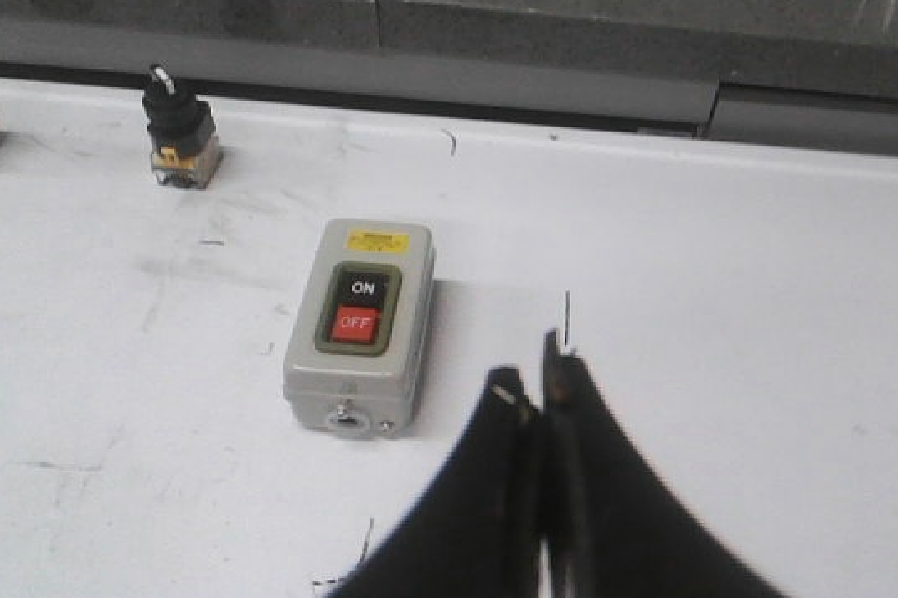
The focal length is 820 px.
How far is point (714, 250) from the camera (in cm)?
49.7
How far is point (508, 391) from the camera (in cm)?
10.2
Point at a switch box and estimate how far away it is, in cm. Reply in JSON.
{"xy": [352, 362], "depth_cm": 36.4}
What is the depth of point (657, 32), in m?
0.501
